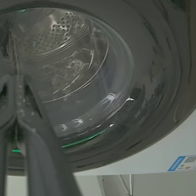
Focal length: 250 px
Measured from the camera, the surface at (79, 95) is 0.495 meters away.
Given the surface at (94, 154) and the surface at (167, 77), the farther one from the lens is the surface at (94, 154).
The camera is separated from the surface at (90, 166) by 0.565 meters.
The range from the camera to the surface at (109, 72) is 0.446 meters.
